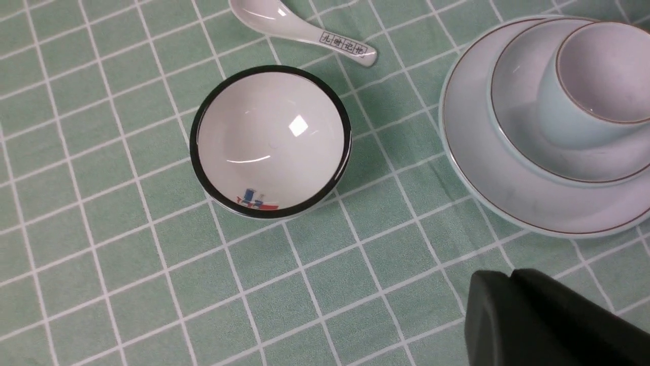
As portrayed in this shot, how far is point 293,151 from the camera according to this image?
1.148 ft

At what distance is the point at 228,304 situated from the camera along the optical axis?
1.122 ft

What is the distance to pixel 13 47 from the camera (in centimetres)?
40.9

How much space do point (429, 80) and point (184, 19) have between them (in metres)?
0.222

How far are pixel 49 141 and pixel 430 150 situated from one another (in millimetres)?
315

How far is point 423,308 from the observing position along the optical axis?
0.335m

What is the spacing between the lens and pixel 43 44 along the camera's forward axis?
40.9cm

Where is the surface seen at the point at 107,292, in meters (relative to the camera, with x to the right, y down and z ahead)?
(-0.166, 0.078, 0.348)

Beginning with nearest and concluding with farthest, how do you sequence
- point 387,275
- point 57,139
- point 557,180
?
point 557,180, point 387,275, point 57,139

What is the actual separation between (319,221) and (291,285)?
53 mm

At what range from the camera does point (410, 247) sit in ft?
1.143

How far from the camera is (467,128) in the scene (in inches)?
14.04

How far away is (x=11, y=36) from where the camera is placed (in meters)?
0.412

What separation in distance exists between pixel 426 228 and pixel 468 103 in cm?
10.4

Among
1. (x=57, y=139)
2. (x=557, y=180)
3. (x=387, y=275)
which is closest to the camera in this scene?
(x=557, y=180)

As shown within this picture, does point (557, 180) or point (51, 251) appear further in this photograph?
point (51, 251)

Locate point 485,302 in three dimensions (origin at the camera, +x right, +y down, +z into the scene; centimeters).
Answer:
(3.5, 2.5, 10.1)

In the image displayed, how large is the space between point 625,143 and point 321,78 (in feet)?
0.765

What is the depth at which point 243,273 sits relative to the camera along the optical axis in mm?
348

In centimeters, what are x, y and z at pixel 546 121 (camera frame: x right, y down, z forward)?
(15.4, -4.7, 32.3)

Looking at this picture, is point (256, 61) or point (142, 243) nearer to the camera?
point (142, 243)

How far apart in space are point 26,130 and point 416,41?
33.8 centimetres
